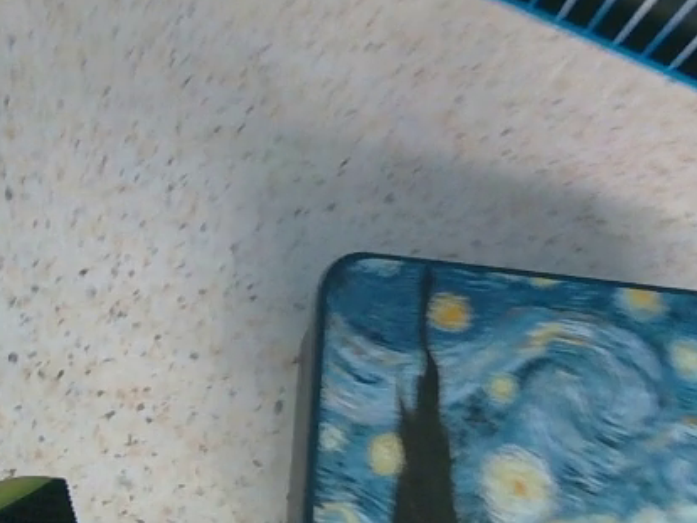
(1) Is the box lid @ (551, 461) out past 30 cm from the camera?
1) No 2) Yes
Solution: 1)
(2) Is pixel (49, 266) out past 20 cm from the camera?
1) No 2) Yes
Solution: 2)
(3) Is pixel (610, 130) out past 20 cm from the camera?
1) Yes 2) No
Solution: 1)
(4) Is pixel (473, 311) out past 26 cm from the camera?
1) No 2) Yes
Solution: 1)
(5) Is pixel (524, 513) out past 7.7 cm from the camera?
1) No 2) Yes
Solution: 2)
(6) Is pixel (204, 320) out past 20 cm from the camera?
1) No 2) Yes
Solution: 2)
